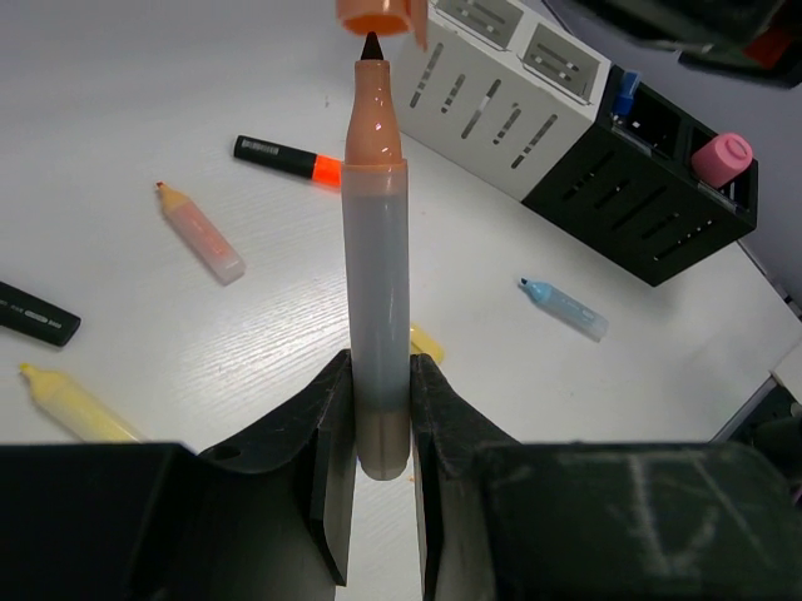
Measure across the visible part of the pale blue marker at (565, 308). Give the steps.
Physical size ≈ 10.4 cm
Edge pixels: (520, 280), (604, 332)
Apparent size = sqrt((604 - 520)^2 + (332 - 280)^2) = 99 px
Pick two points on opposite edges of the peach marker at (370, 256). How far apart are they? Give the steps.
Physical size ≈ 1.3 cm
Edge pixels: (346, 257), (407, 255)
Apparent size = sqrt((407 - 346)^2 + (257 - 255)^2) = 61 px
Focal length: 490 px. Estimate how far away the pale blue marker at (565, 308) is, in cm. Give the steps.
Distance = focal length * physical size / apparent size = 490 * 10.4 / 99 = 51.5 cm
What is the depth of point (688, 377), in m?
0.528
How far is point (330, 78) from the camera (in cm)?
52.8
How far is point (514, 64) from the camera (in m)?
0.434
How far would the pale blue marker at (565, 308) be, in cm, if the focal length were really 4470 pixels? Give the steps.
Distance = focal length * physical size / apparent size = 4470 * 10.4 / 99 = 469.6 cm
